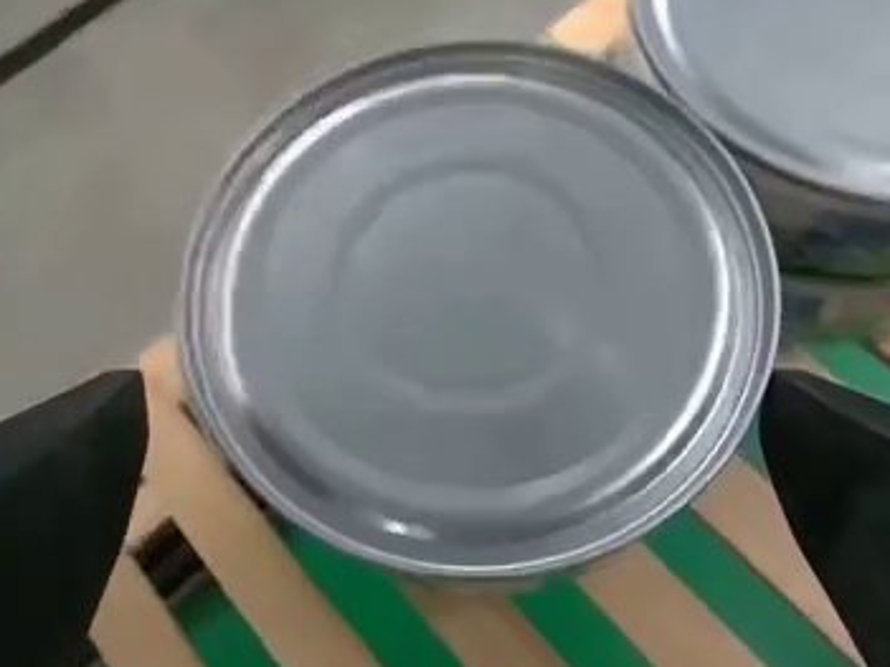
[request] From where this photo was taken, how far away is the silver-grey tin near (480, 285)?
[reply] 12.0 cm.
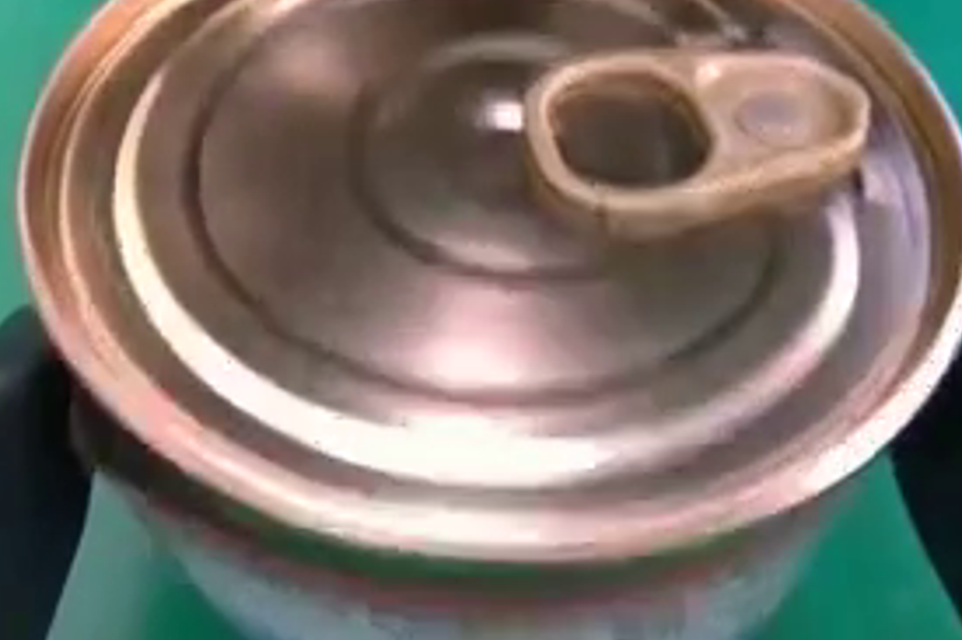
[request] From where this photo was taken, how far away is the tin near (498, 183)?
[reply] 9.9 cm.
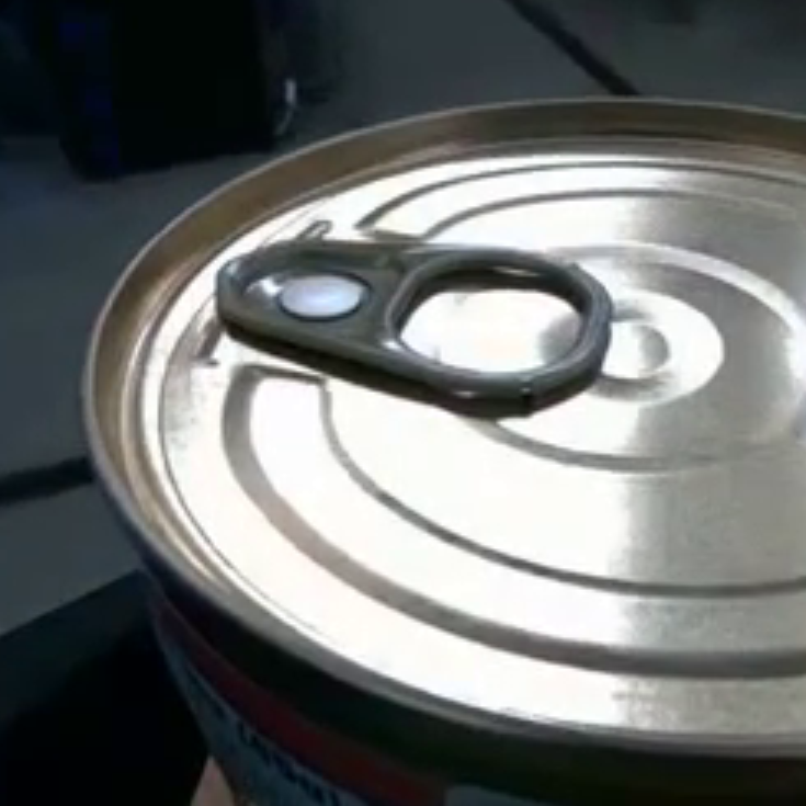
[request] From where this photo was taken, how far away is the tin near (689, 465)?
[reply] 8.2 cm.
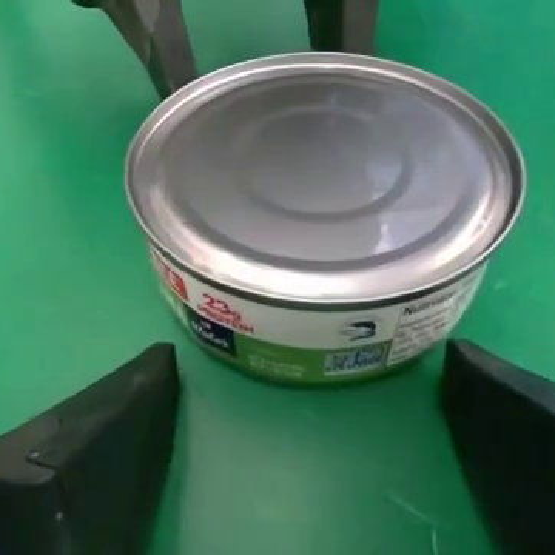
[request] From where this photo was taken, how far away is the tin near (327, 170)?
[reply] 9.9 cm.
